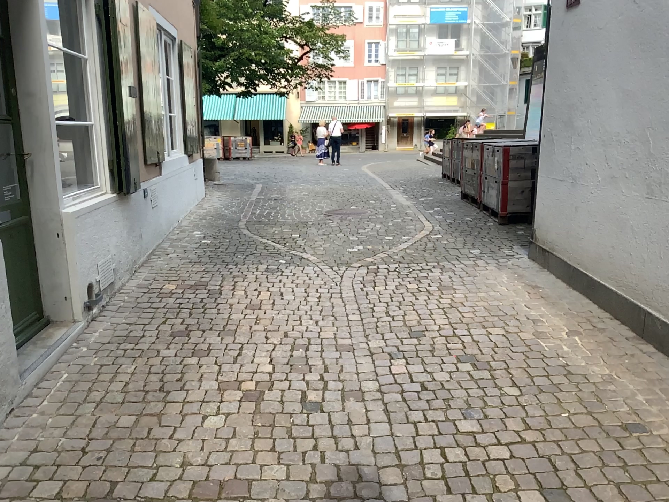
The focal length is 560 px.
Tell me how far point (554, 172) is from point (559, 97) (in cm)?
61

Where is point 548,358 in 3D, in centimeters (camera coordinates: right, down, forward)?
(124, 60, 313)

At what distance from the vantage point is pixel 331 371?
3088 millimetres

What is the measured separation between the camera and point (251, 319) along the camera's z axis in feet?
12.5

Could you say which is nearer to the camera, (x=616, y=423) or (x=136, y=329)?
(x=616, y=423)

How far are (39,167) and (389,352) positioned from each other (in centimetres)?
238

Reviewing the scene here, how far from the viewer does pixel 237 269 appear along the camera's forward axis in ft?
16.2

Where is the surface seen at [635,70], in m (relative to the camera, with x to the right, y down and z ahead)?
(1.89, -1.12, 3.43)

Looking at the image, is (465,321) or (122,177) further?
(122,177)

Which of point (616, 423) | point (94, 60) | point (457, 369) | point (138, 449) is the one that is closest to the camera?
point (138, 449)

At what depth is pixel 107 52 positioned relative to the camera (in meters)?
4.16

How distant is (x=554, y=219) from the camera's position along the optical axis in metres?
4.58

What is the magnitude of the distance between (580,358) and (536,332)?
0.40 metres

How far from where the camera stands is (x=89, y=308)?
3756 millimetres

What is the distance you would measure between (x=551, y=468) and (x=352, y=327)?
5.61ft

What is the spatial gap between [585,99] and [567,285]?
140cm

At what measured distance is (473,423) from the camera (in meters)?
2.53

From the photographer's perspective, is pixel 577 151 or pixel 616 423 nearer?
pixel 616 423

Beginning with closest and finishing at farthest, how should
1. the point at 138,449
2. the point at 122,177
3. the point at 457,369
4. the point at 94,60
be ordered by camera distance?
the point at 138,449, the point at 457,369, the point at 94,60, the point at 122,177

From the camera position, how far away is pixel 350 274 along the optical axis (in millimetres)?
4859

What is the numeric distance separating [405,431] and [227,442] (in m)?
0.79

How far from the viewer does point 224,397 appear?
2766mm

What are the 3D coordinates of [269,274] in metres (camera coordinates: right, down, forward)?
(-0.52, 0.20, 4.80)
